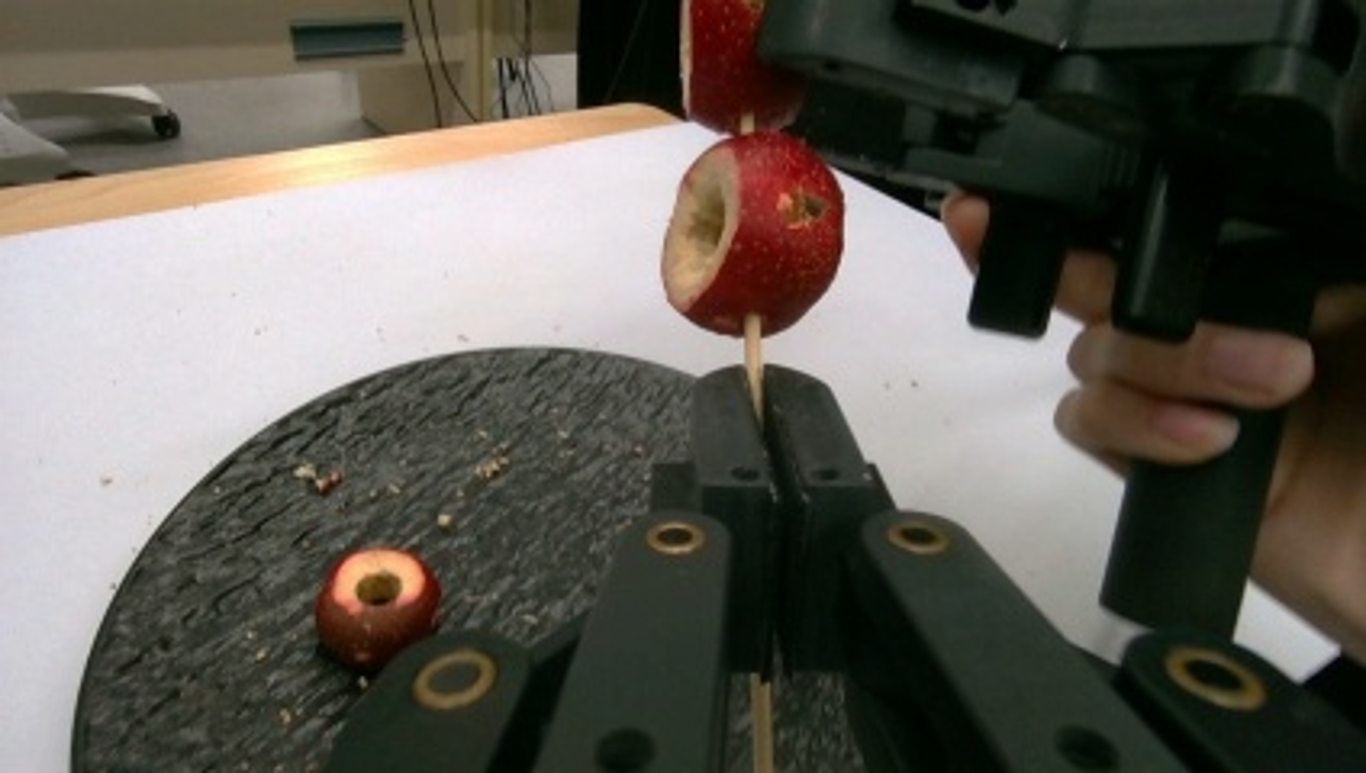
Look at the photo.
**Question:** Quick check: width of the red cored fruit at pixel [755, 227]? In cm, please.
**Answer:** 2.4cm

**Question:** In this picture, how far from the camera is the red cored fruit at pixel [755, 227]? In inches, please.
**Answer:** 3.3in

